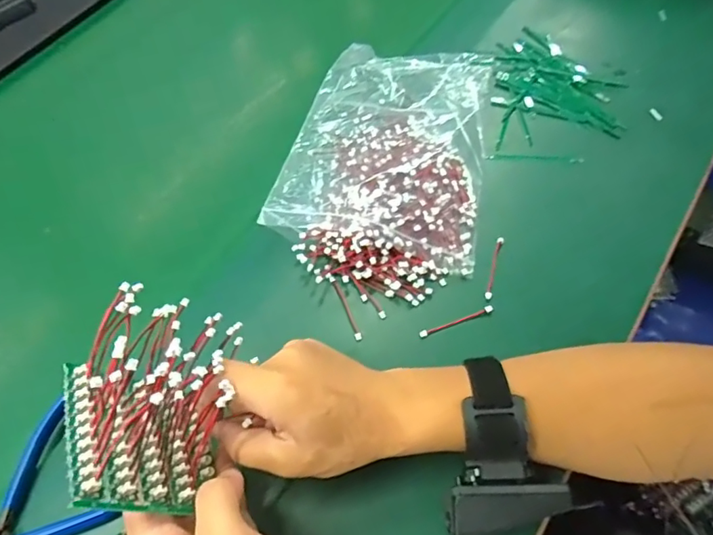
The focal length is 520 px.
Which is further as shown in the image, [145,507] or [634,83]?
[634,83]

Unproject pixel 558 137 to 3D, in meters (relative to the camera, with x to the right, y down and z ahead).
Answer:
(0.185, -0.119, 0.481)

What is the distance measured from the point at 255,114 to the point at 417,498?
98.9 cm

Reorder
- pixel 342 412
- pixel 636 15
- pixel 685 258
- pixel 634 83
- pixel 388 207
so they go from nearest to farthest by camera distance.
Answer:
pixel 342 412 < pixel 388 207 < pixel 634 83 < pixel 636 15 < pixel 685 258

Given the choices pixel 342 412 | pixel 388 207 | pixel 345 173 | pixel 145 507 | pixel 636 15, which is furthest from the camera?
pixel 636 15

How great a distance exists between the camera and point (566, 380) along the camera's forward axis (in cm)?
30.1

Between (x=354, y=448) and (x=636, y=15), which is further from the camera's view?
(x=636, y=15)

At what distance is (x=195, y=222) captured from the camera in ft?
3.780

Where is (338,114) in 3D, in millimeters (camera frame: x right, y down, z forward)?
(-17, -147, 505)

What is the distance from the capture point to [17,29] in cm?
65.9

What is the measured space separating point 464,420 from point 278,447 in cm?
10.6

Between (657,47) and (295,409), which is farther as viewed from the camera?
(657,47)

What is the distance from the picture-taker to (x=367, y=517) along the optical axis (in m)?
0.337

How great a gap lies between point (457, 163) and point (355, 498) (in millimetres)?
284

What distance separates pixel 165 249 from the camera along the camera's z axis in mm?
1100

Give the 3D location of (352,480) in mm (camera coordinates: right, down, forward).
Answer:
(-3, 141, 346)

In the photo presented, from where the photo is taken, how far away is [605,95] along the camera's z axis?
501 mm

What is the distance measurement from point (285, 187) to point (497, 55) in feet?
0.903

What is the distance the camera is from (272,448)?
0.960 feet

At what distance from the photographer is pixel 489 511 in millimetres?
298

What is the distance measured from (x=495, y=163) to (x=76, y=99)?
815 millimetres

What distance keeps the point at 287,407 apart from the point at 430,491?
129 mm

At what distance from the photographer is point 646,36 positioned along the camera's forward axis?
1.796 feet
